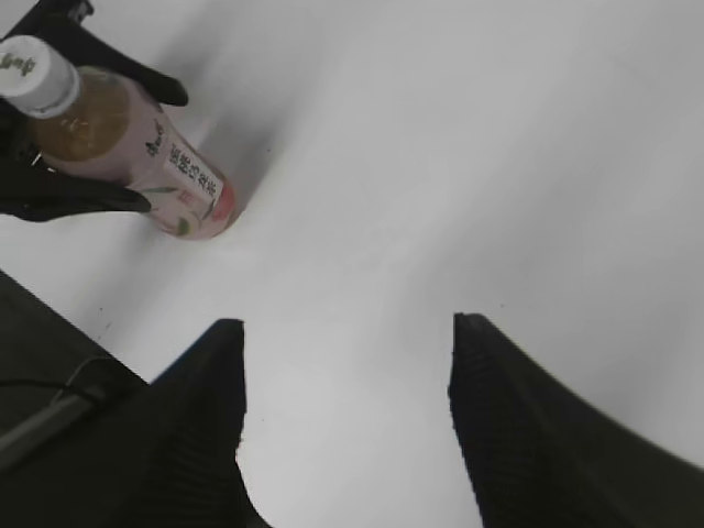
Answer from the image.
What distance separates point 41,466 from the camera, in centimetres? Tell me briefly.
In this image, the depth of point 41,466 is roughly 6.7 centimeters.
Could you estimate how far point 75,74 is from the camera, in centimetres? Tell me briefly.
The depth of point 75,74 is 24.4 centimeters.
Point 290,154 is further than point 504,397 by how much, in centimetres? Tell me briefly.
Relative to the camera, point 290,154 is deeper than point 504,397 by 35.6 centimeters.
